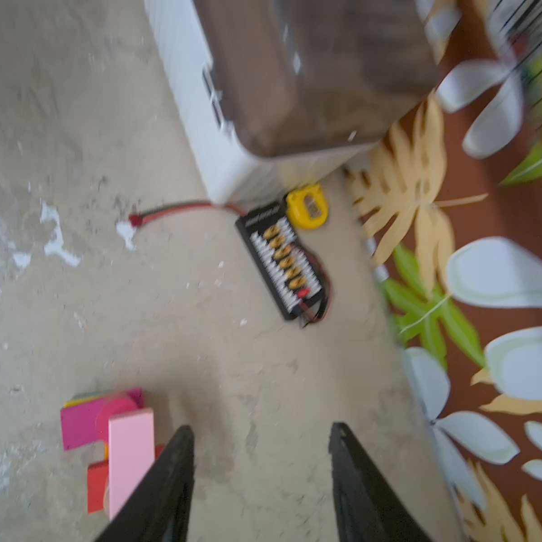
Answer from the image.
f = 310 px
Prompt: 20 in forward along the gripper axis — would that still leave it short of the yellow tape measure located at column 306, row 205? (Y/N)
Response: N

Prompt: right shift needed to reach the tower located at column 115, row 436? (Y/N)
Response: N

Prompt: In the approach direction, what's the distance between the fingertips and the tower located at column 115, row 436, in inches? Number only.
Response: 3.0

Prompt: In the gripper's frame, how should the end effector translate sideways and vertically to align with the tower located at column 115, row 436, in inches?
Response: left: 3.8; down: 3.9

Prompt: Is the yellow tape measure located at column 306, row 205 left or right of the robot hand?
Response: right

